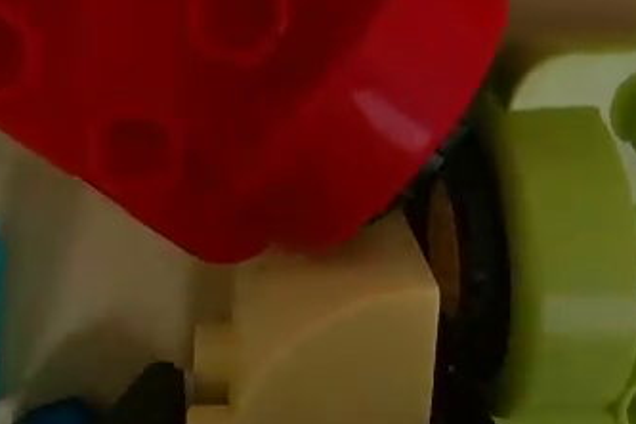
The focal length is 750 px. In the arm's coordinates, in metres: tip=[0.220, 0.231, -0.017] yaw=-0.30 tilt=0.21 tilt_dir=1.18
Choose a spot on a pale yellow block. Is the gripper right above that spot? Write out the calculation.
Pale yellow block: pixel (333, 407)
Where the gripper would land: (285, 396)
Offset right in the image: about 0.003 m
Offset up in the image: about 0.013 m
Image right, in the arm's axes = (cos(yaw), sin(yaw)) = (cos(-0.30), sin(-0.30)) = (0.955, -0.296)
Image up, in the arm's axes = (-sin(yaw), cos(yaw)) = (0.296, 0.955)
Move = offset right * image right + offset up * image up = 0.003 * (0.955, -0.296) + 0.013 * (0.296, 0.955) = (0.007, 0.012) m
Goal = tip + move = (0.220, 0.231) + (0.007, 0.012) = (0.227, 0.243) m
Distance to move = sqrt(0.007^2 + 0.012^2) = 0.014 m
Lined up (within 0.02 m)? 0.014 < 0.02, so yes
